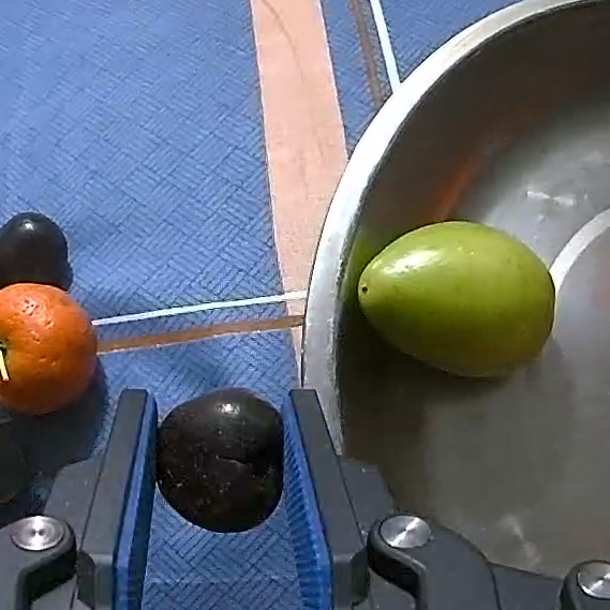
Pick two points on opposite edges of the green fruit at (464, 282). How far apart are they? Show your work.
True size: about 3.5 cm
Edge pixels: (431, 366), (487, 226)
Size in pixels = sqrt((487 - 431)^2 + (366 - 226)^2) = 151 px
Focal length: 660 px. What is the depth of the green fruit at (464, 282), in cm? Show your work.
Distance from the camera = focal length * true size / size in pixels = 660 * 3.5 / 151 = 15.3 cm
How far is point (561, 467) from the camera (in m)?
0.151
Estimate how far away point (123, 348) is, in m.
0.191
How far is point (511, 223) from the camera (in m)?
0.181
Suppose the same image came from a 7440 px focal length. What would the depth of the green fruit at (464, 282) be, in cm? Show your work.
Distance from the camera = focal length * true size / size in pixels = 7440 * 3.5 / 151 = 172.5 cm
